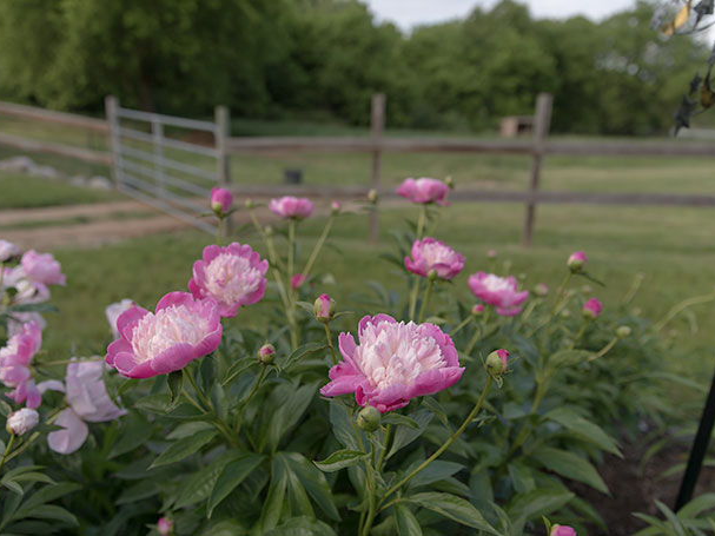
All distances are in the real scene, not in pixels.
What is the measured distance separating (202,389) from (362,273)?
271cm

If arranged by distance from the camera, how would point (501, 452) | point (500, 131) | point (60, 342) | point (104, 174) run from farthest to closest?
point (500, 131)
point (104, 174)
point (60, 342)
point (501, 452)

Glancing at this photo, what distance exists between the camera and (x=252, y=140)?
5065 millimetres

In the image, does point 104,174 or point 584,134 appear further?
point 584,134

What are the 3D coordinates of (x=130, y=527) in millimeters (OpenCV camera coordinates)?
(-447, 510, 1050)

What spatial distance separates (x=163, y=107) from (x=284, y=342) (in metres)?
17.2

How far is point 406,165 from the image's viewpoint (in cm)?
1500

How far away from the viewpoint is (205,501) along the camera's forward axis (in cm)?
95

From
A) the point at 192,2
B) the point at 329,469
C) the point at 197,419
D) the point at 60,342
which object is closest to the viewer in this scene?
the point at 329,469

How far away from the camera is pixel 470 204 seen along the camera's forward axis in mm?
8979

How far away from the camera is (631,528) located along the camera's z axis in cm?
142

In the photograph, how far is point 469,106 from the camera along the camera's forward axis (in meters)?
29.4

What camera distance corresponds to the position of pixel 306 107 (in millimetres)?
24580

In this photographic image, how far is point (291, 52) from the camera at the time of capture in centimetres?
2409

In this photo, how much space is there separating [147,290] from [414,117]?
24175 mm

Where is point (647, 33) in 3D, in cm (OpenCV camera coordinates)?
(1546, -1251, 2885)

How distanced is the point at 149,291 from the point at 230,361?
7.04 ft

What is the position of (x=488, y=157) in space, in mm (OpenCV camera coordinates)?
(4015, -3404, 16555)

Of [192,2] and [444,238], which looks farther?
[192,2]

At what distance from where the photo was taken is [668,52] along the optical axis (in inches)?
1125

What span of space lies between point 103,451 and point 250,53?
16228 mm

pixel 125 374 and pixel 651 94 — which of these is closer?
pixel 125 374

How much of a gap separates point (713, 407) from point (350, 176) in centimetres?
1167
